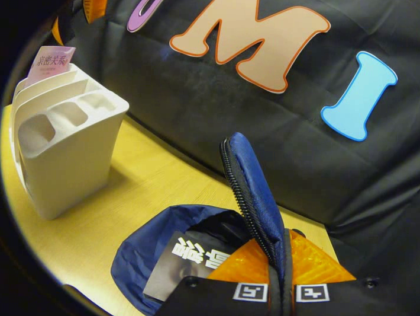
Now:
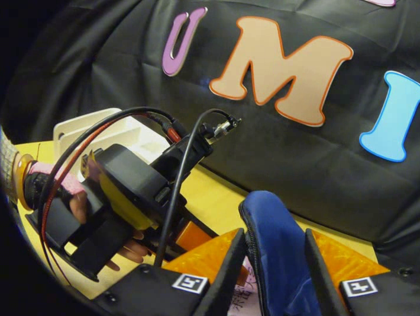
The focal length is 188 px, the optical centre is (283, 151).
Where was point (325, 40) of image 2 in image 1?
[304, 10]
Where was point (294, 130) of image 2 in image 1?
[253, 95]
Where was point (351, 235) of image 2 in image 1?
[303, 215]
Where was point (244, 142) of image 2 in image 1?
[196, 103]
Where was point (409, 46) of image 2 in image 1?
[388, 33]
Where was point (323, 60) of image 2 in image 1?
[298, 28]
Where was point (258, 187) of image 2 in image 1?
[206, 157]
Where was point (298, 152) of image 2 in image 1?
[253, 120]
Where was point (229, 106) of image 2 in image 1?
[186, 64]
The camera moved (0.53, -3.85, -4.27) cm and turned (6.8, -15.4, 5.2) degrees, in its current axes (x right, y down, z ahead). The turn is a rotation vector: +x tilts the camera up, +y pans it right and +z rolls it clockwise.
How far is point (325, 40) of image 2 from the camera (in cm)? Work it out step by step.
Same point in image 1: (304, 10)
Lens distortion: too large to triangulate
Depth ≈ 44.3 cm
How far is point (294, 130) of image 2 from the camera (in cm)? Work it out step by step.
Same point in image 1: (253, 95)
Lens distortion: too large to triangulate
Depth ≈ 55.4 cm
